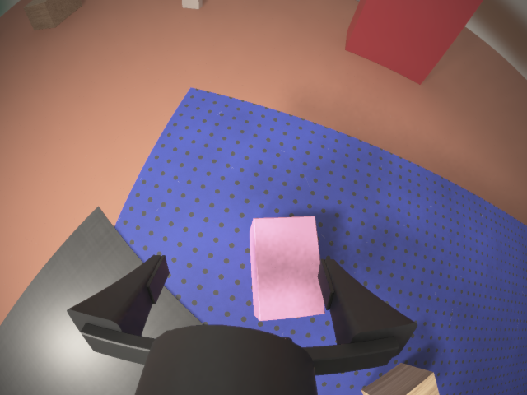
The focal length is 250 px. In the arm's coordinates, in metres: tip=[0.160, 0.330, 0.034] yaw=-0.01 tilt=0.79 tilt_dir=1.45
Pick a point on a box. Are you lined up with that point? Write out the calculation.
Box: pixel (285, 267)
Going straight down, the gripper lands at: (237, 278)
Gap right in the image ≈ 0.034 m
Gap up in the image ≈ 0.006 m
Image right, in the arm's axes = (cos(yaw), sin(yaw)) = (cos(-0.01), sin(-0.01)) = (1.000, -0.010)
Image up, in the arm's axes = (-sin(yaw), cos(yaw)) = (0.010, 1.000)
Move = gap right · image right + gap up · image up = 0.034 · (1.000, -0.010) + 0.006 · (0.010, 1.000) = (0.034, 0.006) m
Goal = tip + move = (0.160, 0.330) + (0.034, 0.006) = (0.194, 0.336) m
Distance to move = √(0.034² + 0.006²) = 0.035 m
Lined up (within 0.02 m)? 0.035 ≥ 0.02, so no
